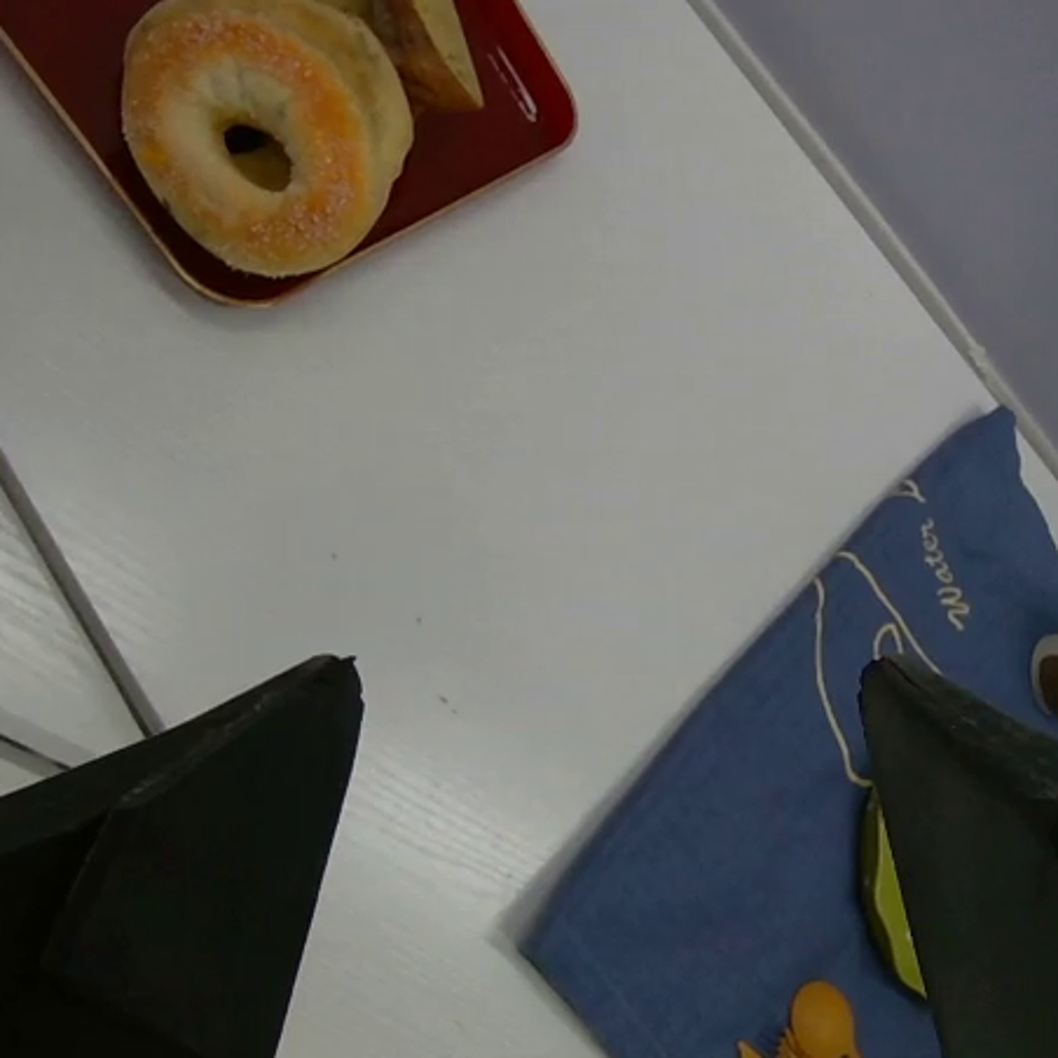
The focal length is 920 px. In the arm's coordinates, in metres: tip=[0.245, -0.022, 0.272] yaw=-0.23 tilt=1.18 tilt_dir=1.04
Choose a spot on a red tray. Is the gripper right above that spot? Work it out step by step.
Red tray: pixel (64, 40)
Going straight down, the gripper lands at: (229, 722)
Error right in the image ≈ -0.084 m
Error up in the image ≈ 0.260 m
Image right, in the arm's axes = (cos(yaw), sin(yaw)) = (cos(-0.23), sin(-0.23)) = (0.974, -0.228)
Image up, in the arm's axes = (-sin(yaw), cos(yaw)) = (0.228, 0.974)
Move = error right × image right + error up × image up = -0.084 × (0.974, -0.228) + 0.260 × (0.228, 0.974) = (-0.023, 0.272) m
Goal = tip + move = (0.245, -0.022) + (-0.023, 0.272) = (0.222, 0.250) m
Length of the move = √((-0.023)² + 0.272²) = 0.273 m
Lined up (within 0.02 m)? 0.273 ≥ 0.02, so no
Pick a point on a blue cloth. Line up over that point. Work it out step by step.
Blue cloth: pixel (710, 900)
Going straight down, the gripper lands at: (229, 722)
Error right in the image ≈ 0.245 m
Error up in the image ≈ -0.090 m
Image right, in the arm's axes = (cos(yaw), sin(yaw)) = (cos(-0.23), sin(-0.23)) = (0.974, -0.228)
Image up, in the arm's axes = (-sin(yaw), cos(yaw)) = (0.228, 0.974)
Move = error right × image right + error up × image up = 0.245 × (0.974, -0.228) + (-0.090) × (0.228, 0.974) = (0.218, -0.144) m
Goal = tip + move = (0.245, -0.022) + (0.218, -0.144) = (0.463, -0.166) m
Length of the move = √(0.218² + (-0.144)²) = 0.261 m
Already lined up (within 0.02 m)? 0.261 ≥ 0.02, so no
